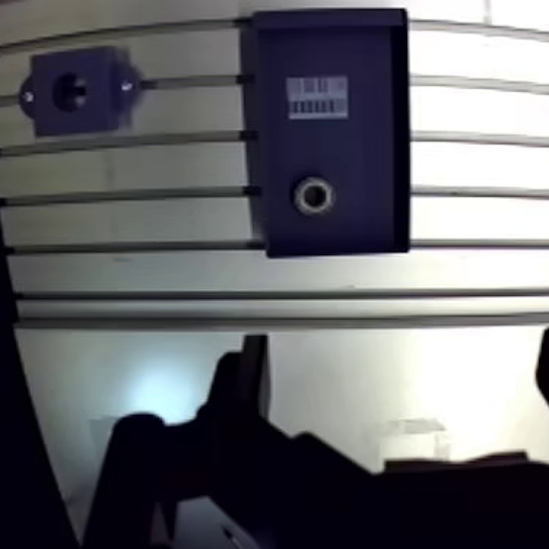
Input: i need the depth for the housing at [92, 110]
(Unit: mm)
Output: approx. 441 mm
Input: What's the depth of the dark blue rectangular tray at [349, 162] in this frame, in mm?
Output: approx. 480 mm
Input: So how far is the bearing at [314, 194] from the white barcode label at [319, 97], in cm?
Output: approx. 8.6 cm
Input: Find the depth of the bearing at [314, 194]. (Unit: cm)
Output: approx. 48.8 cm
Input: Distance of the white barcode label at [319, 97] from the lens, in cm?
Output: approx. 45.9 cm
